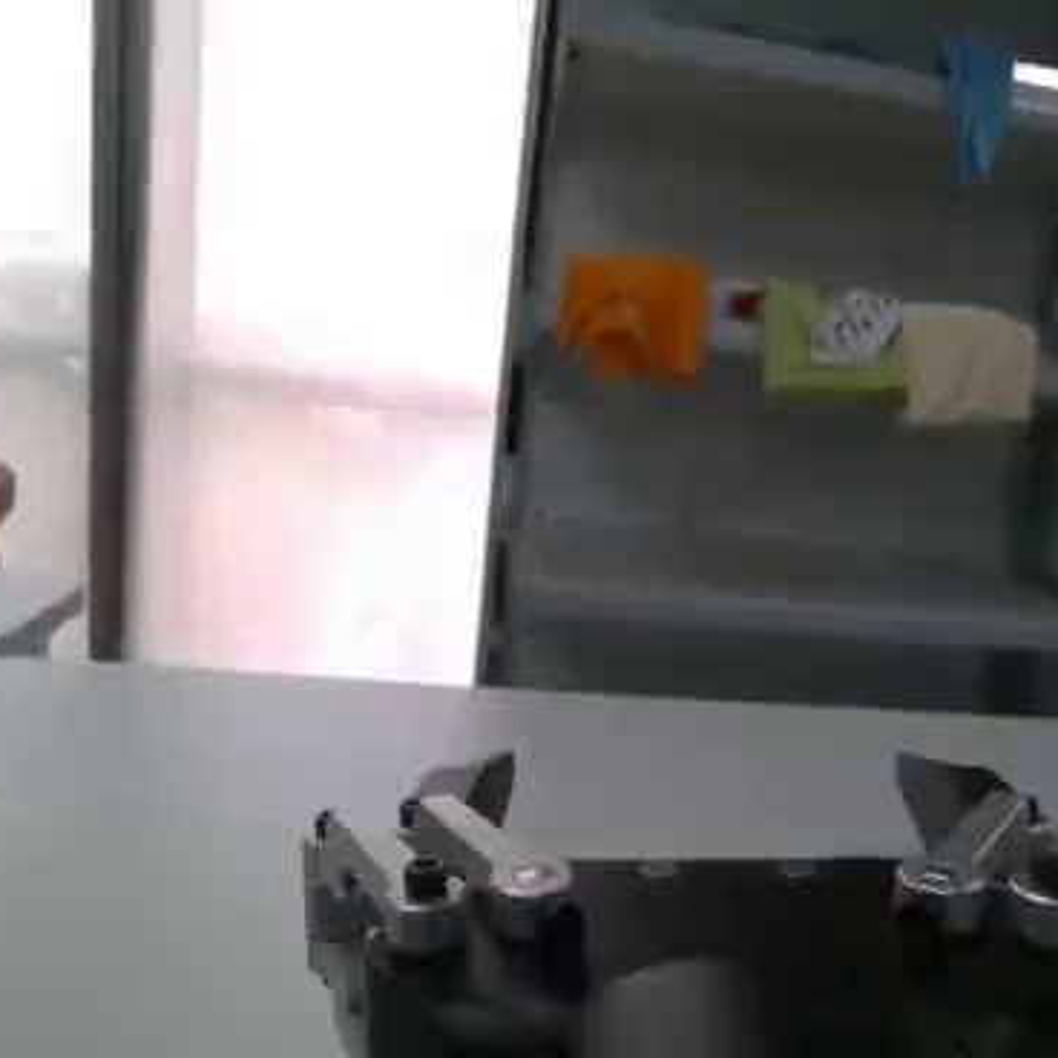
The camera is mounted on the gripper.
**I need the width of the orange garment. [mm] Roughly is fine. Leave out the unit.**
177

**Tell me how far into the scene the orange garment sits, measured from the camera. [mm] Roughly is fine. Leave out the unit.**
1145

